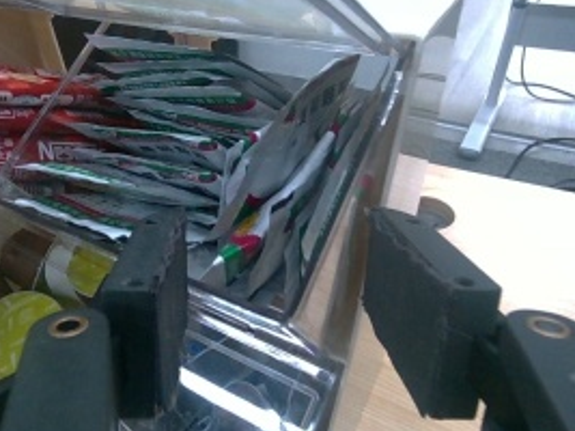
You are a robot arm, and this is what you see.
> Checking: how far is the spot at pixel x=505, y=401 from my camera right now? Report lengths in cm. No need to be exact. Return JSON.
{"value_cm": 7}
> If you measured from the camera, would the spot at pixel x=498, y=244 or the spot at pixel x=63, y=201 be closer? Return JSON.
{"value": "spot at pixel x=63, y=201"}
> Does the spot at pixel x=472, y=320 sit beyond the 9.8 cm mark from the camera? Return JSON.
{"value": false}
